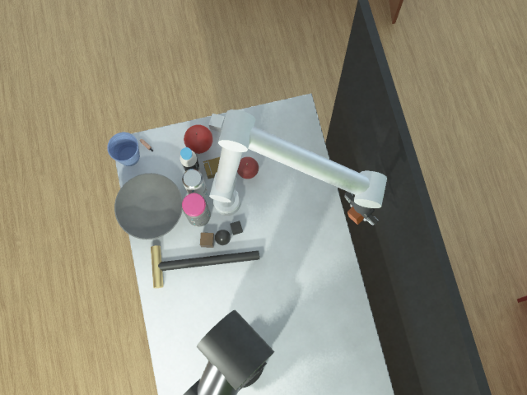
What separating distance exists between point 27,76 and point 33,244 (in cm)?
71.6

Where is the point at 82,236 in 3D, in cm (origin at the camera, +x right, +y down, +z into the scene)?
(-69.8, 15.1, 248.2)

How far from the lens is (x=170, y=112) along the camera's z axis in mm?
2609

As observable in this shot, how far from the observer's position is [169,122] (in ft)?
8.53

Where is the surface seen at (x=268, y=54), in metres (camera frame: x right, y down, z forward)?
(0.019, -0.593, 2.669)

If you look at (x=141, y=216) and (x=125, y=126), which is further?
(x=125, y=126)

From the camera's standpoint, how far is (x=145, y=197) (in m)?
1.77

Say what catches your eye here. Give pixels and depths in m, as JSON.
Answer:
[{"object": "block", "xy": [216, 123], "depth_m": 1.787}]

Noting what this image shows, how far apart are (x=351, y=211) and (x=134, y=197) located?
61.2 cm

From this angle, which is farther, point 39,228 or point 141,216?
point 39,228

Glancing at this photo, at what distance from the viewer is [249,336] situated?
115.9 centimetres

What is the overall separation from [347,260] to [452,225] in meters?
0.91

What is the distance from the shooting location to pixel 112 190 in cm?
252.8

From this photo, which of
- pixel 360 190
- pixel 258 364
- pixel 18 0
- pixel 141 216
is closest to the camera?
pixel 258 364

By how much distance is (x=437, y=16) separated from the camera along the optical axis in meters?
2.70

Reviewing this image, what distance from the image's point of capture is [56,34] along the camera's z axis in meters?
2.71

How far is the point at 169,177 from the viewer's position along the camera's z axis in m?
1.78

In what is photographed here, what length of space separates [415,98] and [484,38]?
404 mm
